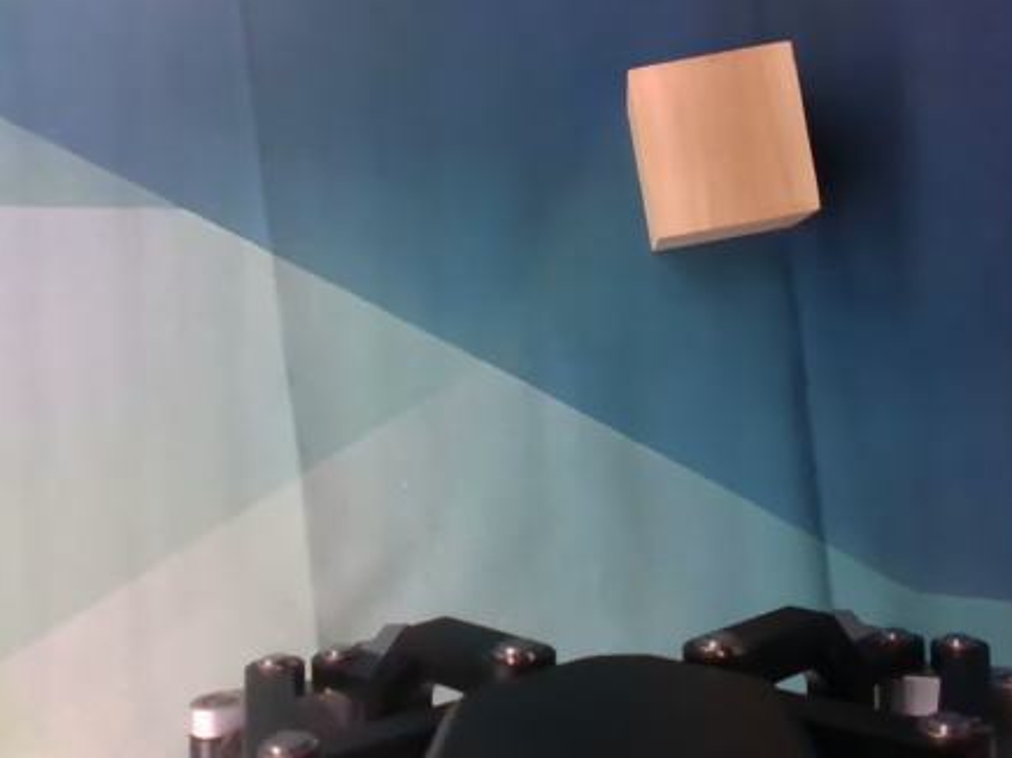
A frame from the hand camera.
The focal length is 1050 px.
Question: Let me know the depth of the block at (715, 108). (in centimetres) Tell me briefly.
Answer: Seen from the camera, the block at (715, 108) lies at a depth of 37.3 cm.

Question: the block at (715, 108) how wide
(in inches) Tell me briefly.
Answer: Side to side, the width of the block at (715, 108) is about 2.4 in.

